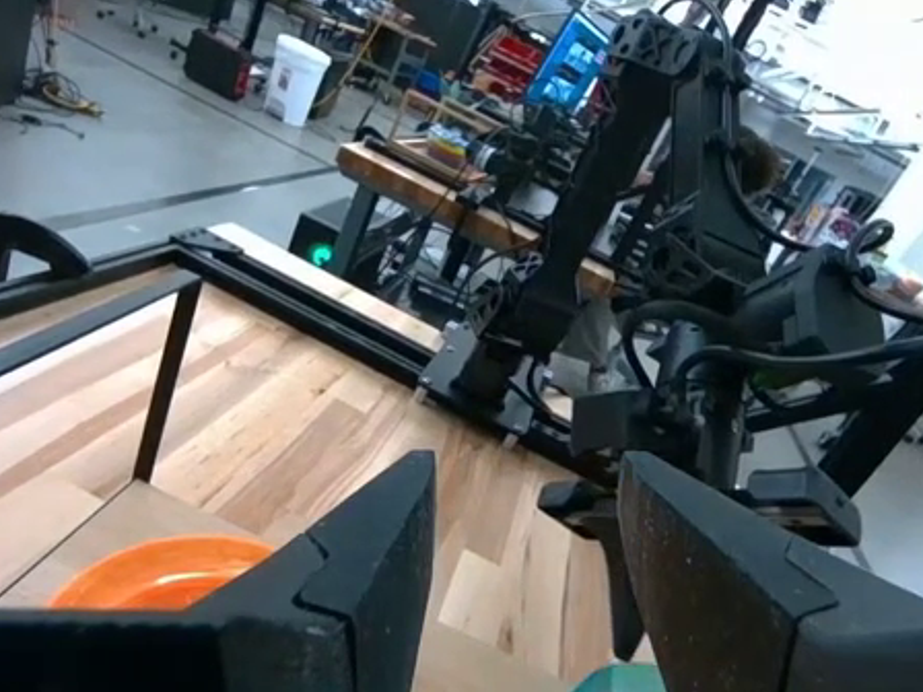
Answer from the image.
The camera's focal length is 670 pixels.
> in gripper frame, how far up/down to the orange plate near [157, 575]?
It's 15.8 centimetres down in the gripper's frame.
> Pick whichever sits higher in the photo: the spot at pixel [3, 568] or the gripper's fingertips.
In the photo, the gripper's fingertips appear higher than the spot at pixel [3, 568].
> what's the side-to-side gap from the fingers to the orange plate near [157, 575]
17.1 centimetres to the left, roughly.
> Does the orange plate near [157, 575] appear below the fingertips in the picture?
Yes.
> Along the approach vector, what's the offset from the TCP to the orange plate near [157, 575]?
That'd be 18.0 centimetres.
